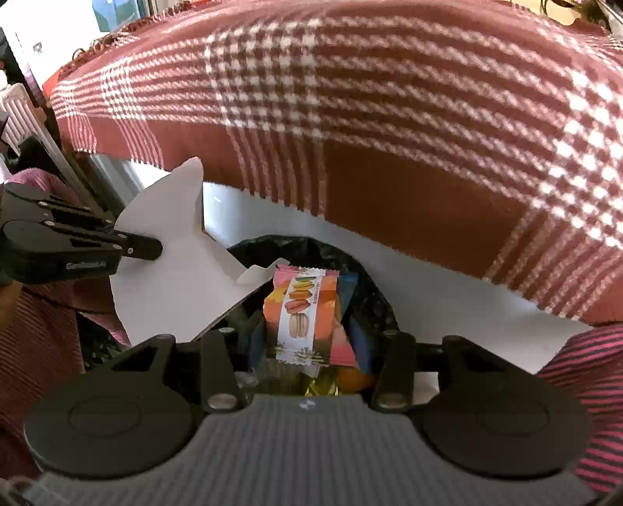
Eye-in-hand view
[request] Range to the surface at (x=373, y=11) (centimetres)? A rough figure will do.
[reply] 10 centimeters.
[request] i need the depth for the surface at (x=266, y=74)
(Unit: centimetres) A rough figure will do.
[reply] 14 centimeters.
[request] What's the distance from my viewpoint to the surface at (x=322, y=45) (centimetres)? A rough figure will do.
[reply] 12 centimeters.
[request] How far back from the lens is the surface at (x=418, y=306) (centimetres)? A rough figure will do.
[reply] 32 centimeters.
[request] The surface at (x=110, y=256) — depth (centimetres)? A rough figure will do.
[reply] 16 centimeters.
